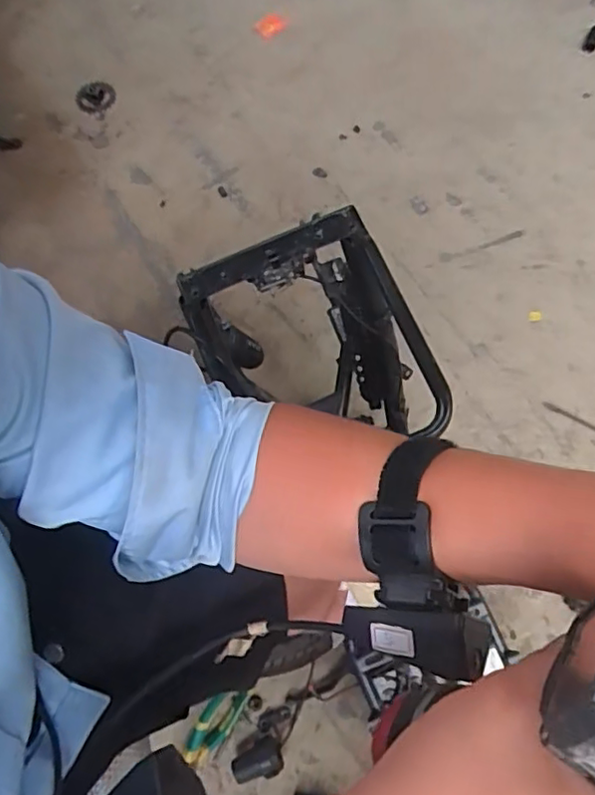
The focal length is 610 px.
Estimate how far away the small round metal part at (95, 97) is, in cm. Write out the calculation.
Edge pixels: (75, 98), (116, 98)
Physical span ≈ 8.4 cm
Apparent span = 116 - 75 = 41 px
Depth = focal length · physical span / apparent span = 610 · 8.4 / 41 = 125.0 cm
